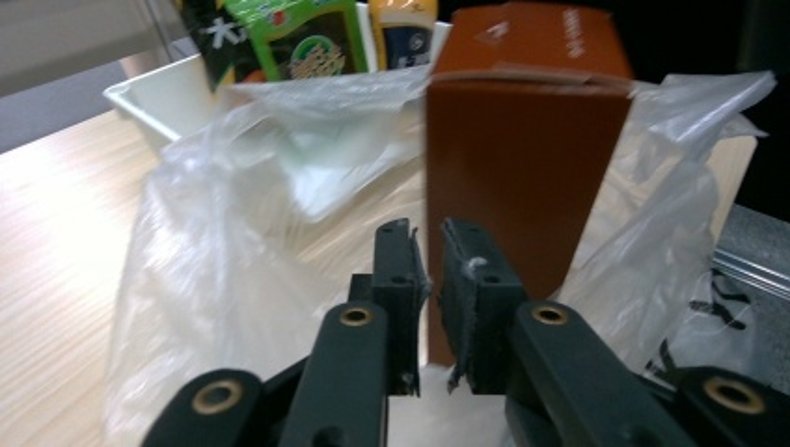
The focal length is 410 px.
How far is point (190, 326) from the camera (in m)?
0.162
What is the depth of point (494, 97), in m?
0.100
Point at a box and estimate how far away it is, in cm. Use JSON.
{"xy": [528, 103], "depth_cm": 9.8}
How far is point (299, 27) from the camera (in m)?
0.330
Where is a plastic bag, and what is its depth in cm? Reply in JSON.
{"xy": [640, 272], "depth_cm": 16.6}
